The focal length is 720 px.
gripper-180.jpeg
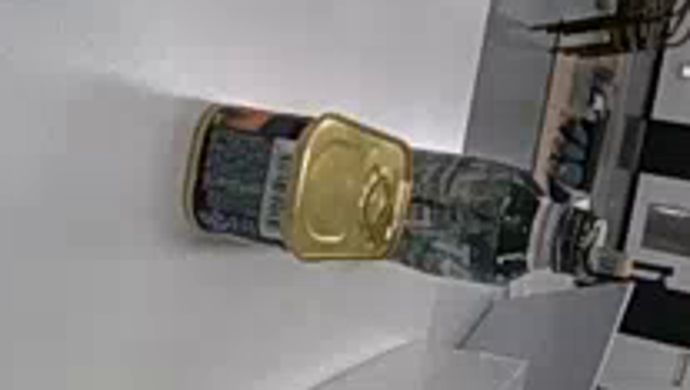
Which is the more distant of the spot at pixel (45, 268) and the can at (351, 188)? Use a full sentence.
Of the spot at pixel (45, 268) and the can at (351, 188), the one farther from the camera is the can at (351, 188).
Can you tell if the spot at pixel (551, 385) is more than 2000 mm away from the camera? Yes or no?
No.
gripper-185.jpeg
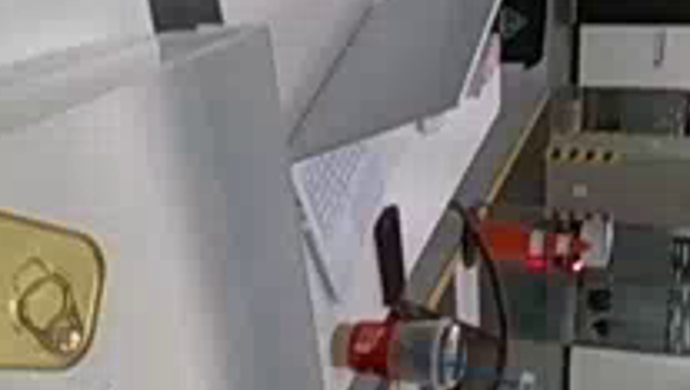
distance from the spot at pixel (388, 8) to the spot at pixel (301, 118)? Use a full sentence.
Measured point to point, the spot at pixel (388, 8) and the spot at pixel (301, 118) are 236 mm apart.
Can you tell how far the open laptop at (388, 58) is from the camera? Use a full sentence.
Relative to the camera, the open laptop at (388, 58) sits at a depth of 876 mm.
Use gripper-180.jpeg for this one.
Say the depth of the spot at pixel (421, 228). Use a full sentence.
The camera depth at the spot at pixel (421, 228) is 390 mm.
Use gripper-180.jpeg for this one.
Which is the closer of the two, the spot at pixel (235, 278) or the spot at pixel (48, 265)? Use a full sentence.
Of the spot at pixel (235, 278) and the spot at pixel (48, 265), nearest the camera position is the spot at pixel (48, 265).
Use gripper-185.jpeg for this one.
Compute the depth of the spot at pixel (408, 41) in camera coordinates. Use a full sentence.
The camera depth at the spot at pixel (408, 41) is 886 mm.
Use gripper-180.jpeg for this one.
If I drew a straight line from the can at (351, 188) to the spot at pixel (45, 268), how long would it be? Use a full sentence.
A straight line from the can at (351, 188) to the spot at pixel (45, 268) would be 114 mm long.
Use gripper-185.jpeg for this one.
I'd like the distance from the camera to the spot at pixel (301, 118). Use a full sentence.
Judging by eye, the spot at pixel (301, 118) is 889 mm from the camera.
